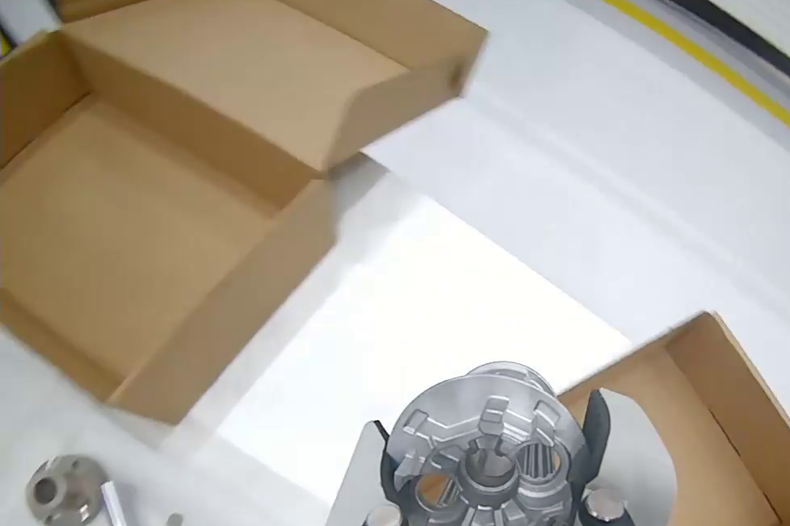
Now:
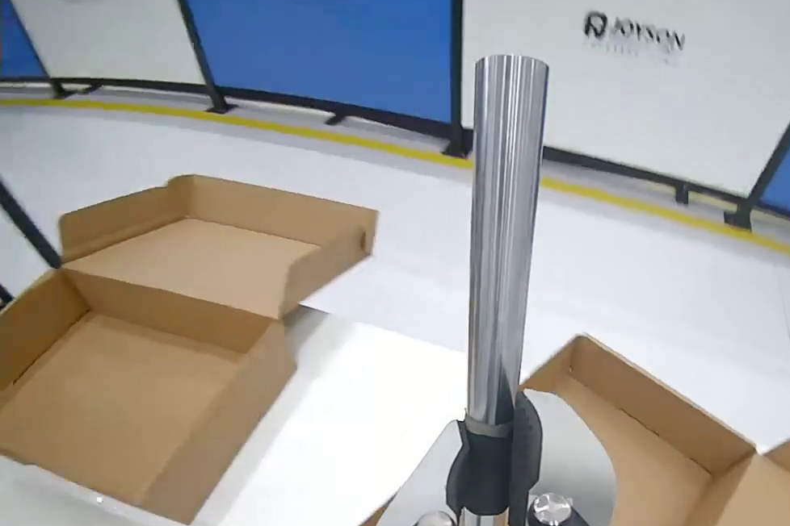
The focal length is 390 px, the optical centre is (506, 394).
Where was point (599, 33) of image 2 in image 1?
out of view
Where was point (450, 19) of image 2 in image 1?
out of view
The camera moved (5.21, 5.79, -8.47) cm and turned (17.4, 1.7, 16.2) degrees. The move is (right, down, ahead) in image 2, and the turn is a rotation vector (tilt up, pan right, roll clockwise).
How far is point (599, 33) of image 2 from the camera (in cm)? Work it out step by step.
Match in image 1: out of view, so can't triangulate
Depth by eye: about 132.5 cm
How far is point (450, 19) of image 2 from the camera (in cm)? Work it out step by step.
Match in image 1: out of view, so can't triangulate
Depth by eye: about 138.3 cm
